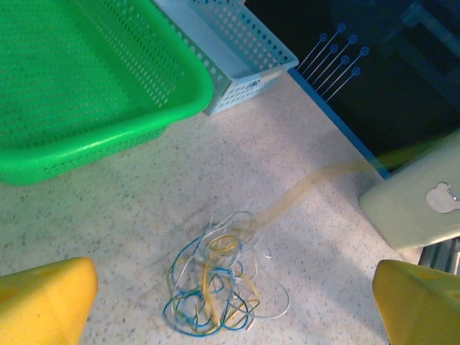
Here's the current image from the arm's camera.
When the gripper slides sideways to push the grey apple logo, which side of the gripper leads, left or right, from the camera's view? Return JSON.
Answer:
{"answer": "right"}
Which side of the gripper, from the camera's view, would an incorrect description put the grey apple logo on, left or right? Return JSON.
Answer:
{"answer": "left"}
